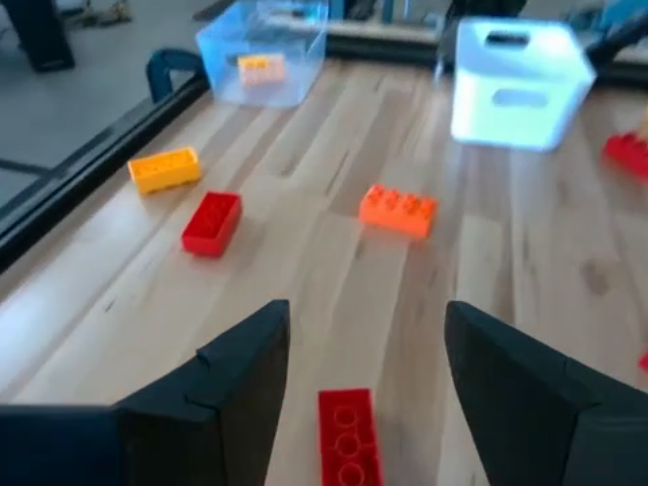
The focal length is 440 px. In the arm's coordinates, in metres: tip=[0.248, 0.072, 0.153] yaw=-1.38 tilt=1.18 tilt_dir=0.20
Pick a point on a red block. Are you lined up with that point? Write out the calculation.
Red block: pixel (348, 435)
Spot straight below the gripper: below the picture
Gap right in the picture ≈ -0.005 m
Gap up in the picture ≈ 0.043 m
Picture right, in the arm's axes = (cos(yaw), sin(yaw)) = (cos(-1.38), sin(-1.38)) = (0.190, -0.982)
Picture up, in the arm's axes = (-sin(yaw), cos(yaw)) = (0.982, 0.190)
Move = gap right * picture right + gap up * picture up = -0.005 * (0.190, -0.982) + 0.043 * (0.982, 0.190) = (0.041, 0.013) m
Target = tip + move = (0.248, 0.072) + (0.041, 0.013) = (0.289, 0.085) m
Distance to move = sqrt(0.041^2 + 0.013^2) = 0.043 m
Lined up (within 0.02 m)? 0.043 >= 0.02, so no
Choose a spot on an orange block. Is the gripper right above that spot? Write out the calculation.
Orange block: pixel (398, 209)
Spot straight below the gripper: below the picture
Gap right in the picture ≈ 0.043 m
Gap up in the picture ≈ 0.242 m
Picture right, in the arm's axes = (cos(yaw), sin(yaw)) = (cos(-1.38), sin(-1.38)) = (0.190, -0.982)
Picture up, in the arm's axes = (-sin(yaw), cos(yaw)) = (0.982, 0.190)
Move = gap right * picture right + gap up * picture up = 0.043 * (0.190, -0.982) + 0.242 * (0.982, 0.190) = (0.246, 0.004) m
Target = tip + move = (0.248, 0.072) + (0.246, 0.004) = (0.494, 0.076) m
Distance to move = sqrt(0.246^2 + 0.004^2) = 0.246 m
Lined up (within 0.02 m)? 0.246 >= 0.02, so no
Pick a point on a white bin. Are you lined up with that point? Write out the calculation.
White bin: pixel (517, 83)
Spot straight below the gripper: below the picture
Gap right in the picture ≈ 0.175 m
Gap up in the picture ≈ 0.380 m
Picture right, in the arm's axes = (cos(yaw), sin(yaw)) = (cos(-1.38), sin(-1.38)) = (0.190, -0.982)
Picture up, in the arm's axes = (-sin(yaw), cos(yaw)) = (0.982, 0.190)
Move = gap right * picture right + gap up * picture up = 0.175 * (0.190, -0.982) + 0.380 * (0.982, 0.190) = (0.406, -0.100) m
Target = tip + move = (0.248, 0.072) + (0.406, -0.100) = (0.654, -0.028) m
Distance to move = sqrt(0.406^2 + (-0.100)^2) = 0.418 m
Lined up (within 0.02 m)? 0.418 >= 0.02, so no
